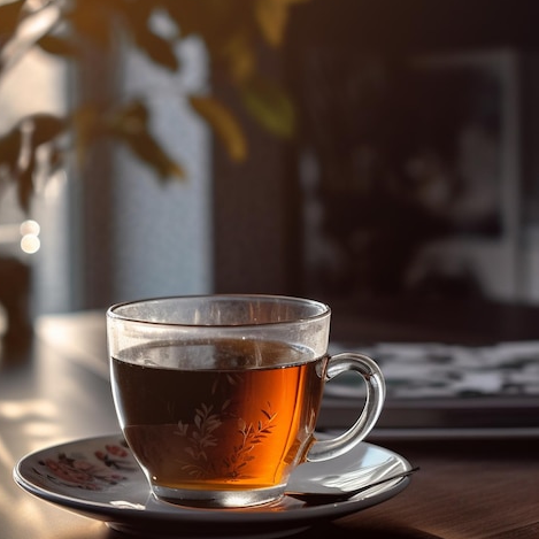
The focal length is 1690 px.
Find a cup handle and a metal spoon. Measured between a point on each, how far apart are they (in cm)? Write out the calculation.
Cup handle: at (367, 412), depth: about 65.8 cm
Metal spoon: at (344, 492), depth: about 63.7 cm
Offset across the image: about 3.1 cm
Depth offset = 65.8 - 63.7 = 2.1 cm
Distance = sqrt(offset across the image^2 + depth offset^2) = sqrt(3.1^2 + 2.1^2) = 3.7 cm
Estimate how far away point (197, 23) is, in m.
1.301
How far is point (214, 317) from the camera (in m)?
0.678
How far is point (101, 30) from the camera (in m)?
1.325
